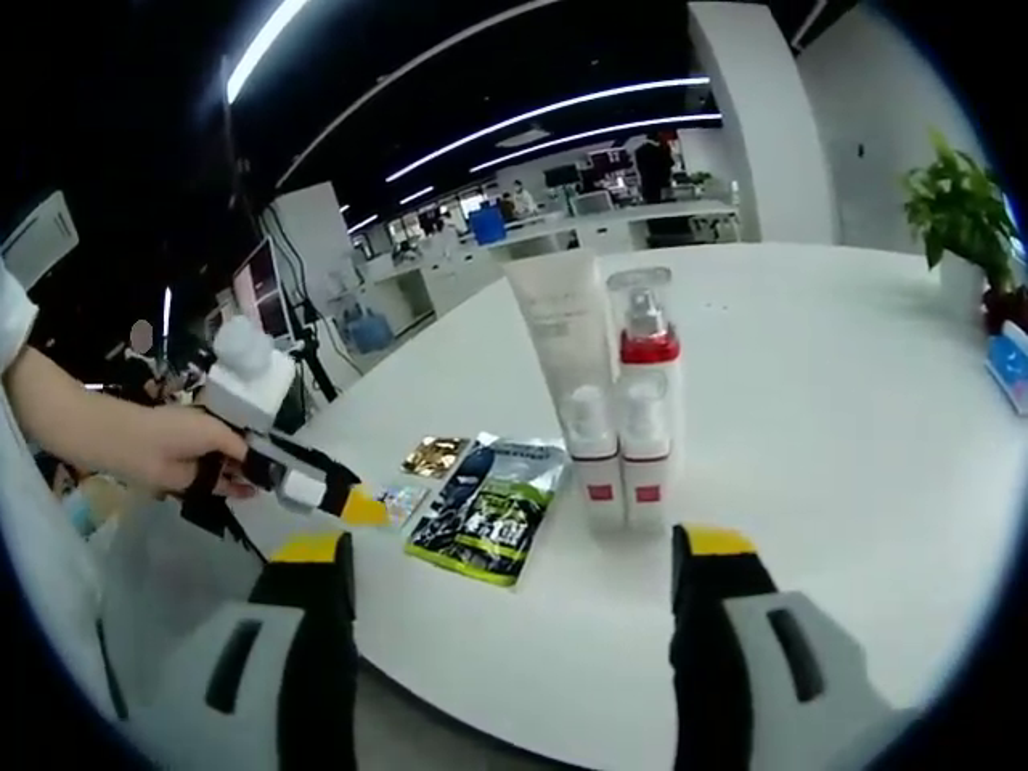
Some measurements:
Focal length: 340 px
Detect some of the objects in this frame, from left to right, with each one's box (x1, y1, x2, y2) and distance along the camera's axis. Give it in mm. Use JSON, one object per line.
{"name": "computer monitor", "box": [233, 239, 294, 341], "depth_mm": 598}
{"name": "gold foil packet", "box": [402, 437, 469, 479], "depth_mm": 368}
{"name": "blue box", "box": [469, 206, 506, 246], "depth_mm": 2787}
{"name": "white squeeze tube", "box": [503, 249, 612, 424], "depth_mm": 194}
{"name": "computer monitor", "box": [545, 165, 580, 188], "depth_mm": 4462}
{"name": "clear bottle with red collar", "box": [607, 267, 686, 475], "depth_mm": 181}

